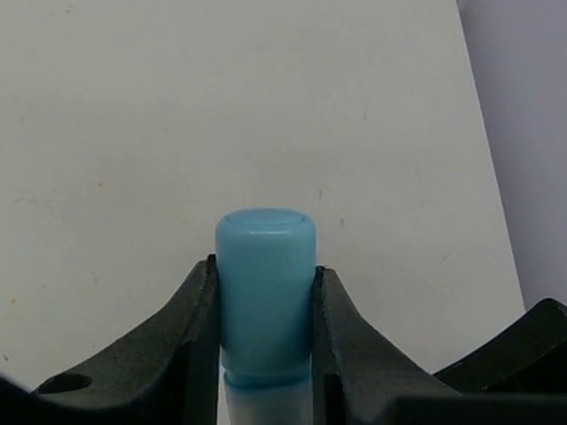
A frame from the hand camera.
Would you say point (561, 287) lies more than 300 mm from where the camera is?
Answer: yes
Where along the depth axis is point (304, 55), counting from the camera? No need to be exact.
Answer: 613 mm
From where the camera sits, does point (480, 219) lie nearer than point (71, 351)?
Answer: no
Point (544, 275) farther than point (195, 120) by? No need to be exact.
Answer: 203 mm
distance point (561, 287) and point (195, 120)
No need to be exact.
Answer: 494 mm
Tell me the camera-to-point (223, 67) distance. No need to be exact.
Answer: 552 mm
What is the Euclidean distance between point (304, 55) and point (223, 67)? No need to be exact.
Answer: 104 mm
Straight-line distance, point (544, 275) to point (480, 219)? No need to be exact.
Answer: 118 mm
